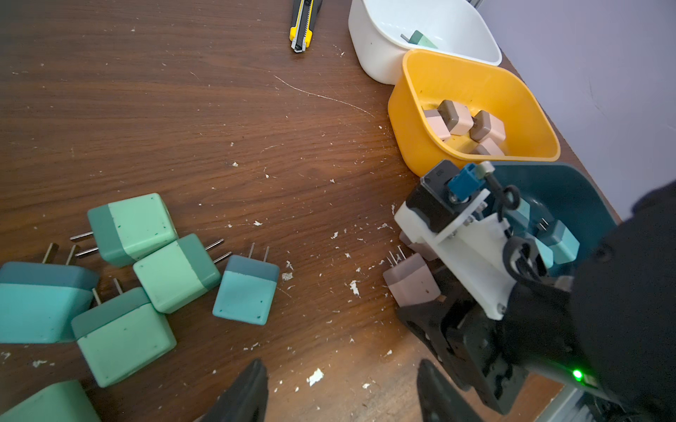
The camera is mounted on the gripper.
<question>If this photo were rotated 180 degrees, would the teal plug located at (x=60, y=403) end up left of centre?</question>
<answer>No.</answer>
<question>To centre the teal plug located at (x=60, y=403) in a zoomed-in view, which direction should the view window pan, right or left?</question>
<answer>Left.</answer>
